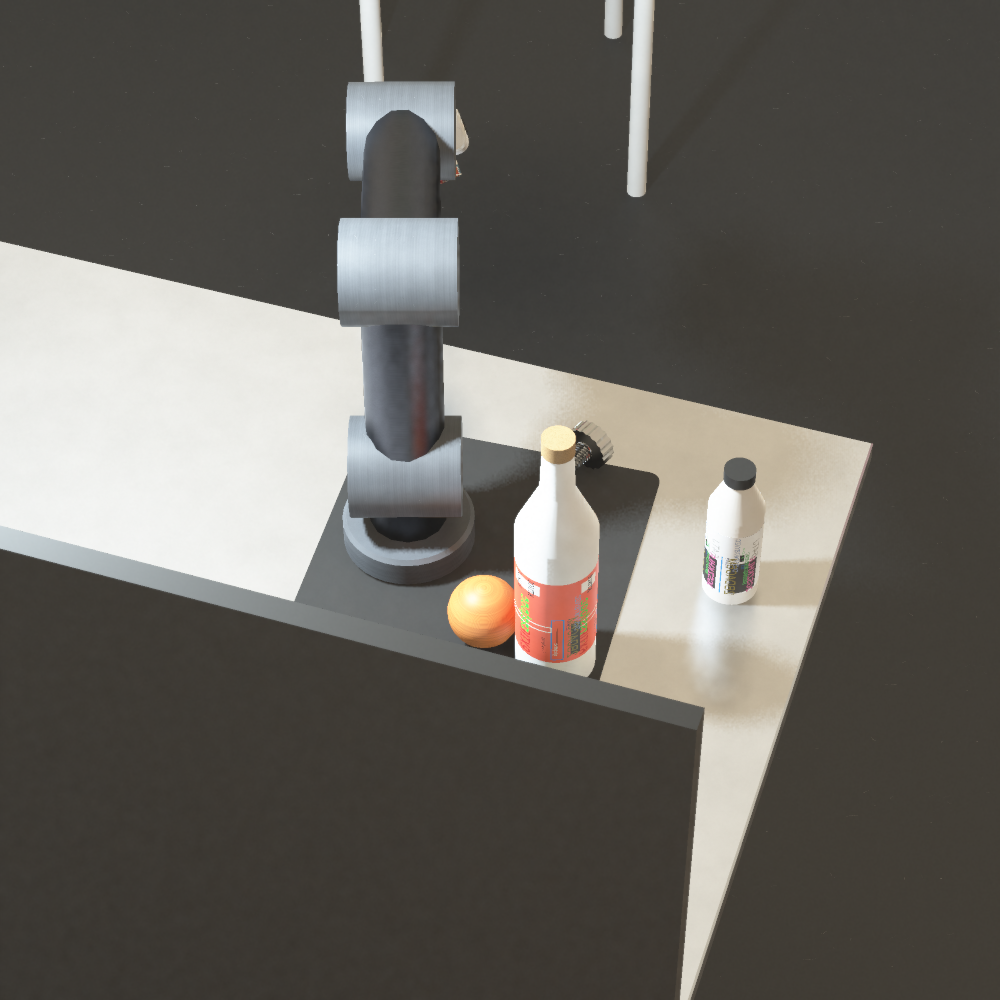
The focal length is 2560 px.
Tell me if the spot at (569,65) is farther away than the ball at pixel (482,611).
Yes
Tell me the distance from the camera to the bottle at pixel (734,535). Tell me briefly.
Around 2.40 m.
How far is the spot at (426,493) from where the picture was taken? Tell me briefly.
About 2.41 m.
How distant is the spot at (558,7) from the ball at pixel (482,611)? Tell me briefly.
About 1.95 m apart.
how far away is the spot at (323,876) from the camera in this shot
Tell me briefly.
It's about 2.01 m away.
